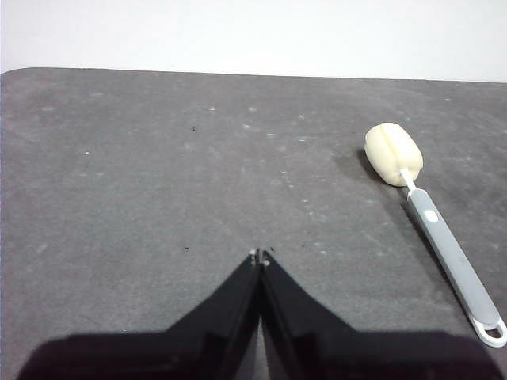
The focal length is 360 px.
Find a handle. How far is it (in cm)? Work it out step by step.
Location: (485, 318)
Opposite edges: (446, 273), (468, 262)
Apparent size = √((468 - 446)² + (273 - 262)²) = 25 px
Physical size ≈ 1.9 cm
Distance = focal length × physical size / apparent size = 360 × 1.9 / 25 = 27.4 cm
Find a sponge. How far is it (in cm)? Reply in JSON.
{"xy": [391, 150], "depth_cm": 39.9}
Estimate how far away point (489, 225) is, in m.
0.367
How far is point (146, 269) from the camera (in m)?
0.282
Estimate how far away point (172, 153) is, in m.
0.443
